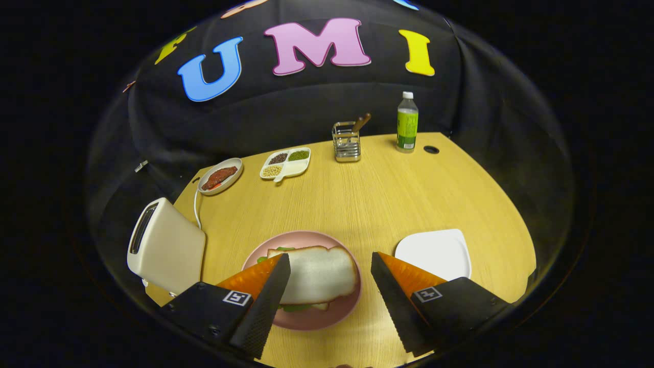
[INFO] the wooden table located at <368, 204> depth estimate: 34.1 centimeters
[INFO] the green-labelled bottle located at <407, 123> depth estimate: 39.7 centimeters
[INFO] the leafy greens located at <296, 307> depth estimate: 17.9 centimeters
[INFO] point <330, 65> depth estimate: 43.5 centimeters
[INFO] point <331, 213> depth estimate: 33.7 centimeters
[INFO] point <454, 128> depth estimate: 69.2 centimeters
